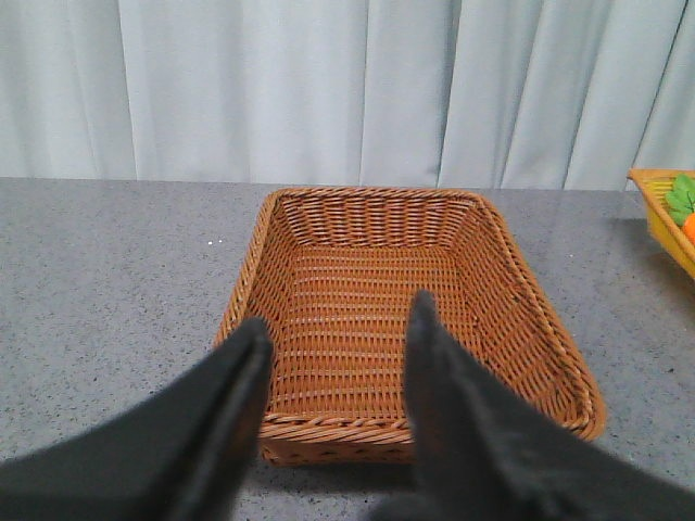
The empty brown wicker basket at (543, 326) closer than 36 in to the lens? (Y/N)
Y
Estimate the true distance between the point at (379, 91) and the empty brown wicker basket at (543, 326).
About 15.6 in apart.
From where this photo was taken, how far away is the point at (438, 191)?
Approximately 23.4 in.
